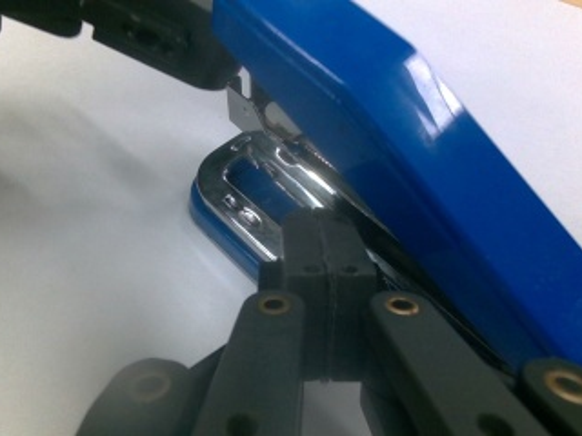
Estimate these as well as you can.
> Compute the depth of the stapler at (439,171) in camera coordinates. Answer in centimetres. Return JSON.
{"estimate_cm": 7.0}
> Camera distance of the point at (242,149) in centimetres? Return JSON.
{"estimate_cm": 12.8}
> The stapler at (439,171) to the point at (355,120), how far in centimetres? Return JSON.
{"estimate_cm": 1.8}
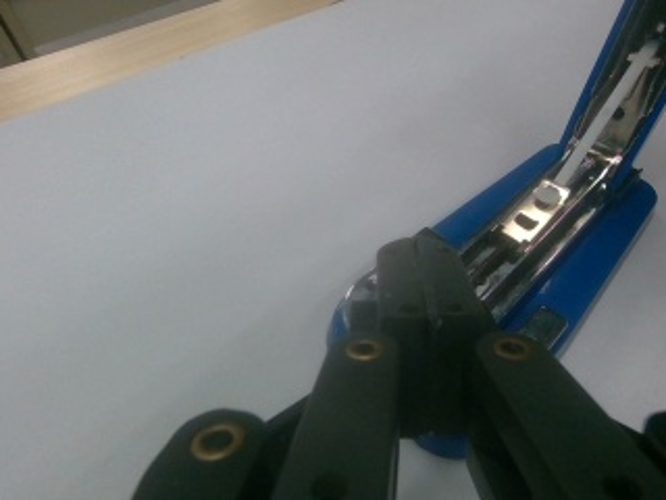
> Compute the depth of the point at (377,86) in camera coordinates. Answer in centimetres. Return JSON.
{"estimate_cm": 23.1}
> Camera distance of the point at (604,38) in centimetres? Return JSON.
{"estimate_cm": 26.1}
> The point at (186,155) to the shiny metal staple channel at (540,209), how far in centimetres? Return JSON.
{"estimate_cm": 14.5}
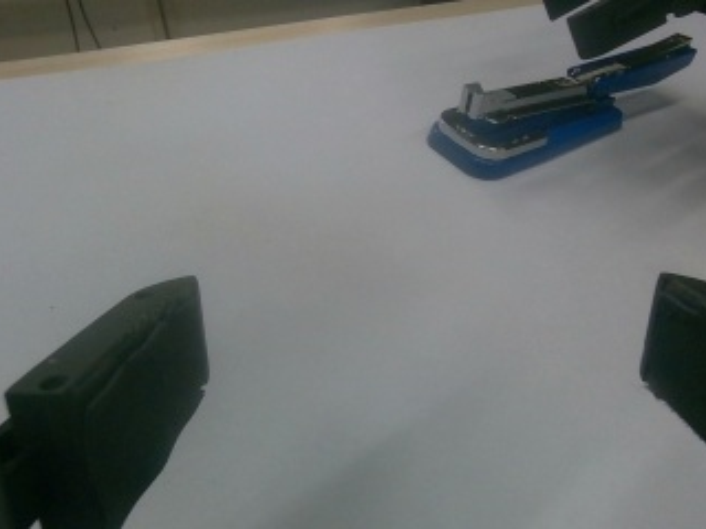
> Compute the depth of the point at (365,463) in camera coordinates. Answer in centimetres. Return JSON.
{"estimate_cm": 14.8}
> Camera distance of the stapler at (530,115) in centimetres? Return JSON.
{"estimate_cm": 27.0}
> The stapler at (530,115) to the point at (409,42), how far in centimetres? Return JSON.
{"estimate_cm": 17.7}
